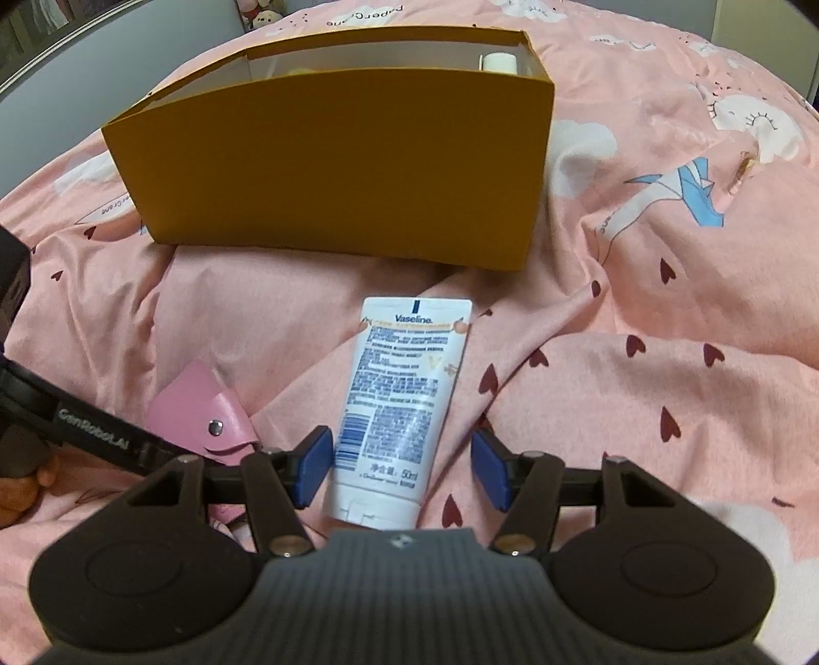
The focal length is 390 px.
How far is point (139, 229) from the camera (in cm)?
30.0
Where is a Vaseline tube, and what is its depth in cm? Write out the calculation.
Pixel: (410, 342)
Edge pixels: (346, 399), (444, 418)
Apparent size = sqrt((444 - 346)**2 + (418 - 399)**2) = 100 px
Real size ~ 4.7 cm
Distance = focal length * real size / apparent size = 390 * 4.7 / 100 = 18.3 cm
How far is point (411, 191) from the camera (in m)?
0.19
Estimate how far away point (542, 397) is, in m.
0.16
